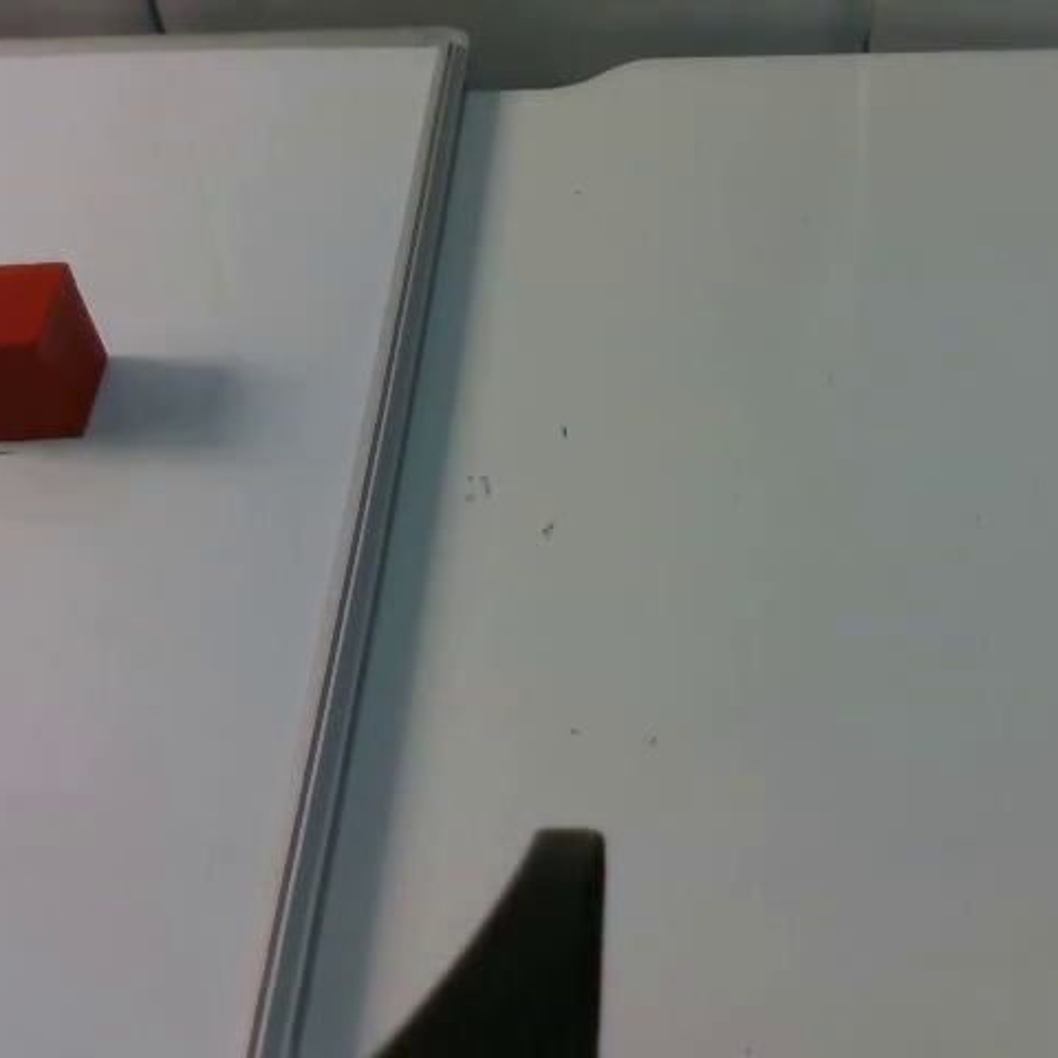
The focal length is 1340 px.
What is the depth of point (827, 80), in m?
0.704
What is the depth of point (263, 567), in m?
0.498
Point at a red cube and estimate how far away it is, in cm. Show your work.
Pixel: (27, 349)
Opposite edges: (30, 265), (30, 439)
Span in pixels = 439 - 265 = 174 px
True span: about 6.8 cm
Distance = focal length * true span / span in pixels = 1340 * 6.8 / 174 = 52.4 cm
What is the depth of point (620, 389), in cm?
56.1
